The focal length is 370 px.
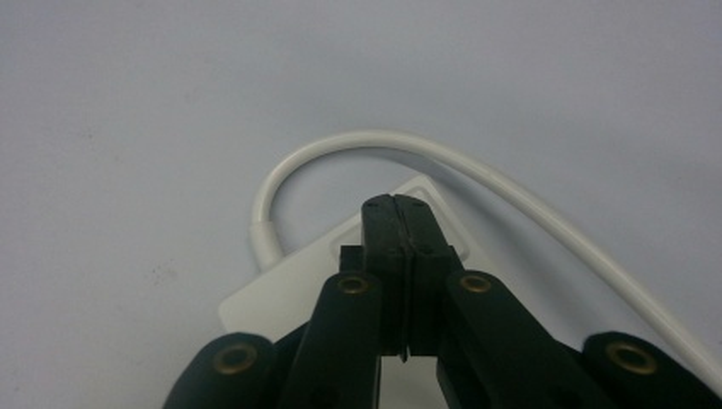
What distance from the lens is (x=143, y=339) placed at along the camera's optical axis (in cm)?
14.1

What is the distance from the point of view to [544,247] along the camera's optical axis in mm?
140

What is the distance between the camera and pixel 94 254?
0.15m

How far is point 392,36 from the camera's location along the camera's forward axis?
6.75 inches

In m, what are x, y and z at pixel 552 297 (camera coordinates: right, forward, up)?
(0.071, 0.135, -0.034)

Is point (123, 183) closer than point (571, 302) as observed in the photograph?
No

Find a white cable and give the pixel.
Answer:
(358, 142)

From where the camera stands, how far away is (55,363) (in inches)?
5.51

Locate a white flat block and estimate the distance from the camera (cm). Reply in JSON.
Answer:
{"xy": [281, 288], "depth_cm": 11.9}

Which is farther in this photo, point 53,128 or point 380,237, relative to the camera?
point 53,128

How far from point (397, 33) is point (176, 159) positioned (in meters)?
0.12

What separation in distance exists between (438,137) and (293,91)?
2.67 inches

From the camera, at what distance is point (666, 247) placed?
0.452 feet

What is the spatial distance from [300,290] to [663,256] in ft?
0.44

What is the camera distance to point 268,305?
11.8 cm

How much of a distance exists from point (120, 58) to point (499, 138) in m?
0.18

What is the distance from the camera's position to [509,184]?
13.0 cm

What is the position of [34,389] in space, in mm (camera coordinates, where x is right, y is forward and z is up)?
(-122, 138, -69)

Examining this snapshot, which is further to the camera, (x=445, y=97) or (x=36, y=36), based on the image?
(x=36, y=36)
